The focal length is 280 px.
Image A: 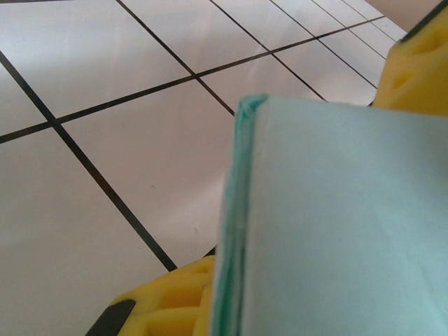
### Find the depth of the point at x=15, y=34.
16.0 cm.

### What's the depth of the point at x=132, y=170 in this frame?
13.9 cm.

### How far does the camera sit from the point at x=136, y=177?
13.7 cm.

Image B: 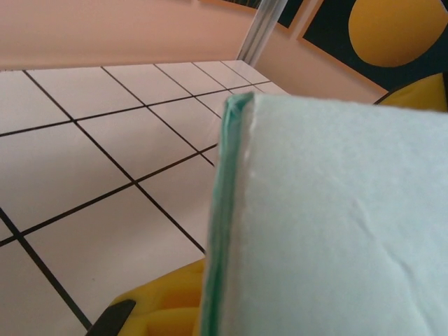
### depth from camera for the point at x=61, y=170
23.8 cm.

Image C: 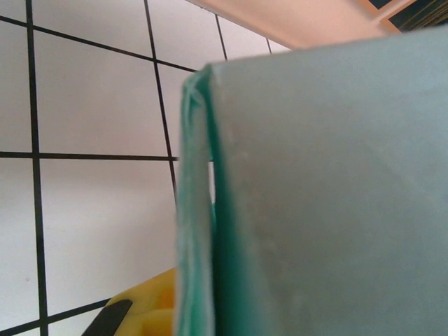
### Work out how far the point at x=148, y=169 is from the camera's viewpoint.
22.6 cm.

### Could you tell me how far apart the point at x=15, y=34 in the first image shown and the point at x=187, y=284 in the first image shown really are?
17.9 cm.

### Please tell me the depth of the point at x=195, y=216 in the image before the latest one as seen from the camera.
26.4 cm.

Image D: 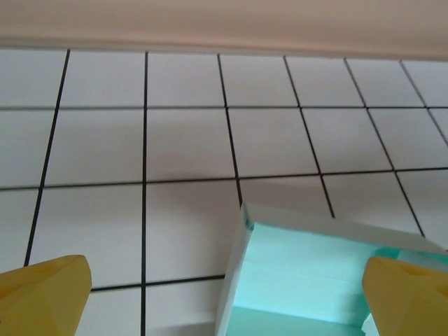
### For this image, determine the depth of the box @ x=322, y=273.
23.5 cm.

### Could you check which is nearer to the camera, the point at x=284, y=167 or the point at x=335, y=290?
The point at x=335, y=290.

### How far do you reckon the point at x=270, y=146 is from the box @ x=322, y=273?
15.4 cm.

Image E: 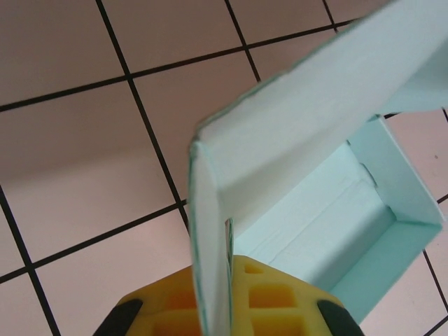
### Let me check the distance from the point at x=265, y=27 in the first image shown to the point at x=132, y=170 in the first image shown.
23.1 cm.

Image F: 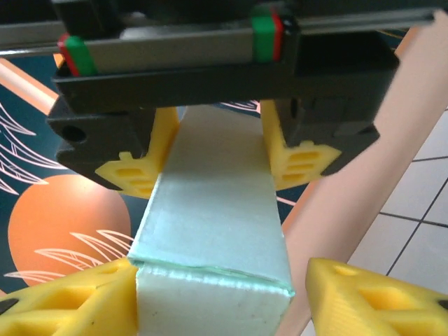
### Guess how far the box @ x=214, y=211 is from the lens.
8.1 cm.

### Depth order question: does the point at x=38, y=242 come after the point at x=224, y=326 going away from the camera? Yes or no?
Yes.

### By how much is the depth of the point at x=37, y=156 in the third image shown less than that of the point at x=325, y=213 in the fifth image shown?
5.8 cm.

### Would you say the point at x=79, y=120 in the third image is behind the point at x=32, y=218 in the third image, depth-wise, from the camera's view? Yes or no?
Yes.

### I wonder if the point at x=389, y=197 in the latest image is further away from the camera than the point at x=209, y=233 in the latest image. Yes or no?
Yes.

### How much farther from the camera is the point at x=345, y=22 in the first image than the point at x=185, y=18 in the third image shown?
8.6 cm.

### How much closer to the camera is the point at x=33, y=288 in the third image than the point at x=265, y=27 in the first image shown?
13.2 cm.

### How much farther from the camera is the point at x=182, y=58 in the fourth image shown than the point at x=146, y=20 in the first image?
16.6 cm.

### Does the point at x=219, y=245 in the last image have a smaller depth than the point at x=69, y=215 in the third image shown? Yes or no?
Yes.

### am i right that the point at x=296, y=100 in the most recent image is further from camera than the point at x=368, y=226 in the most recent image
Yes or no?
No.

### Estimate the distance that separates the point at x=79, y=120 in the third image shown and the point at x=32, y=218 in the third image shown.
7.6 cm.

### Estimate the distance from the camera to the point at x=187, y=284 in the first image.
7.2 cm.

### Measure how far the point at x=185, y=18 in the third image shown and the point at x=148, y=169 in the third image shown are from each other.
19.5 cm.

